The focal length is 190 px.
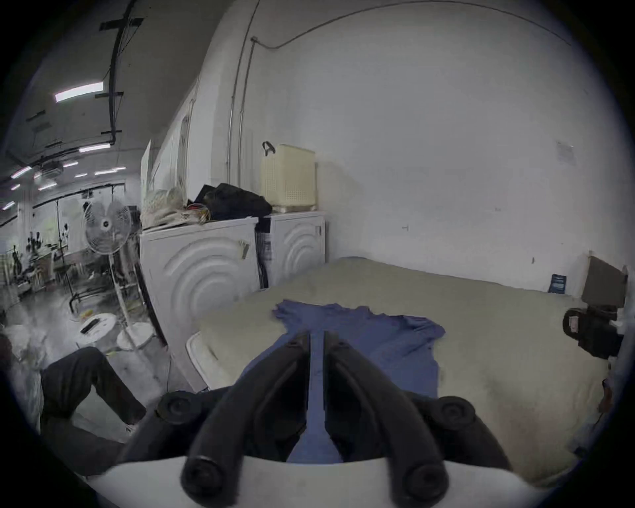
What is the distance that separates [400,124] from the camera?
102.4 cm

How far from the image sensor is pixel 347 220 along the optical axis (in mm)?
1450

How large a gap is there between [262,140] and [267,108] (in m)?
0.419

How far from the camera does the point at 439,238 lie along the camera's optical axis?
3.513 feet

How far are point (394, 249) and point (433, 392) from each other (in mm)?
1080

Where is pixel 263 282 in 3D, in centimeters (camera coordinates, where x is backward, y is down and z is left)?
(-105.6, 16.3, 31.5)

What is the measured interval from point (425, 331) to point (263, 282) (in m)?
0.856

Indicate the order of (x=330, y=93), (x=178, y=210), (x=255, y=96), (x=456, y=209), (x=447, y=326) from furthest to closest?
(x=255, y=96) → (x=330, y=93) → (x=456, y=209) → (x=178, y=210) → (x=447, y=326)

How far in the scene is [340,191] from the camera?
1.427 meters

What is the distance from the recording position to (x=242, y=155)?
5.304 feet

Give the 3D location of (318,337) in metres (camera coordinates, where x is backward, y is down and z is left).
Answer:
(-0.523, 0.247, -0.001)

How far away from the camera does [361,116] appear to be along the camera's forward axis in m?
1.161

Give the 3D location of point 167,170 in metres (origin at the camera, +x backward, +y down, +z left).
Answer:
(-2.115, -1.323, 2.342)

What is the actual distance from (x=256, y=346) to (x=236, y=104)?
6.992 feet

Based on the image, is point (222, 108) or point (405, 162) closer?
point (405, 162)

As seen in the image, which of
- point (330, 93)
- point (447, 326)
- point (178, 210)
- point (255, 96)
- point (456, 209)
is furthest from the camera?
point (255, 96)

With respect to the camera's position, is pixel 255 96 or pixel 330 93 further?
pixel 255 96

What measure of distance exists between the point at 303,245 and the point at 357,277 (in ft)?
1.405

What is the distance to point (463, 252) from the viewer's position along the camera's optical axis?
984mm

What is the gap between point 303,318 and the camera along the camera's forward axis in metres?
0.627

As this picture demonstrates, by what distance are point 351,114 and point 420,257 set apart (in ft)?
3.970

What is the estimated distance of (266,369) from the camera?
0.228 ft

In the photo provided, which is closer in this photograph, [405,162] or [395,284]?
[395,284]
